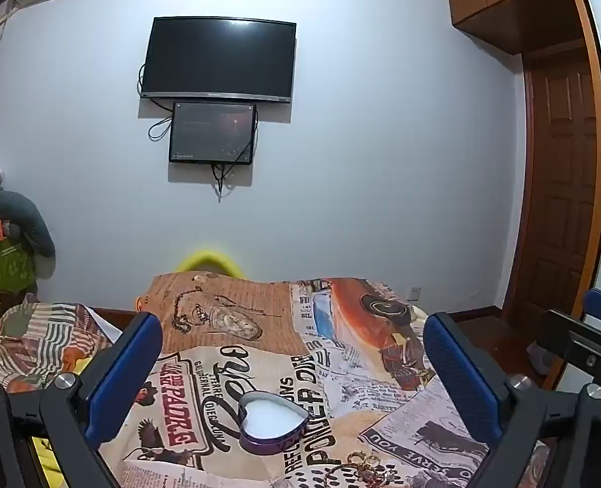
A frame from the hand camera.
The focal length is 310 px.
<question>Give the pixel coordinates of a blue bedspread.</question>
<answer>I can't tell, because I don't see any blue bedspread.</answer>
<question>Does the photo show a purple heart-shaped tin?</question>
<answer>Yes.</answer>
<question>Locate the printed bedspread and estimate the distance from the camera (centimeters).</question>
<answer>[211, 473], 28 cm</answer>
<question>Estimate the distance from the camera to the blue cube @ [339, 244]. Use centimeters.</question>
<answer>There isn't a blue cube in this view.</answer>
<question>Is pixel [460, 249] located more distant from the camera compared to the television @ [218, 60]?</question>
<answer>Yes.</answer>
